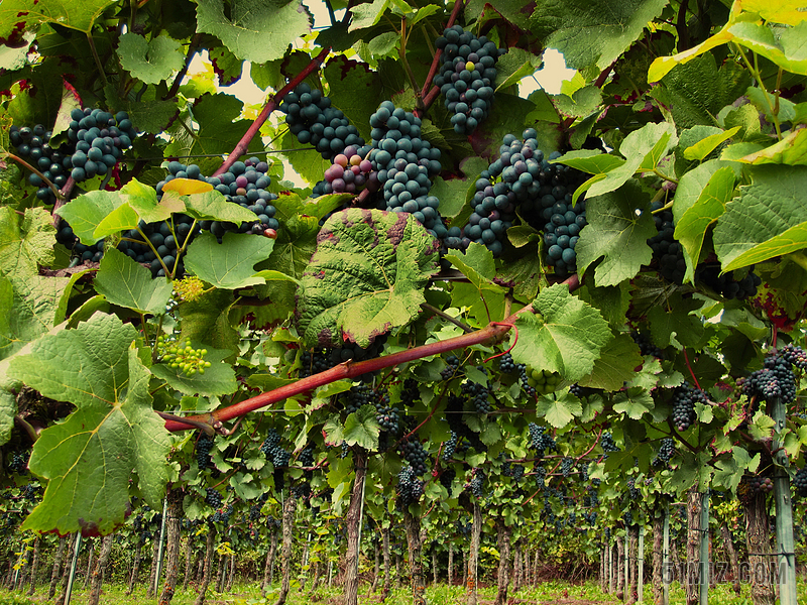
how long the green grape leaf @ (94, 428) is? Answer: Approximately 0.159 m.
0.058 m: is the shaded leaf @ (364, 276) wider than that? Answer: yep
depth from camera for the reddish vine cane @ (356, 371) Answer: 0.668 m from the camera.
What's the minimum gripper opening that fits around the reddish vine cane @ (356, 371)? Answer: Something like 0.013 m.
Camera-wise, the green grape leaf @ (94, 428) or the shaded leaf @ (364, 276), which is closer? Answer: The green grape leaf, it seems.
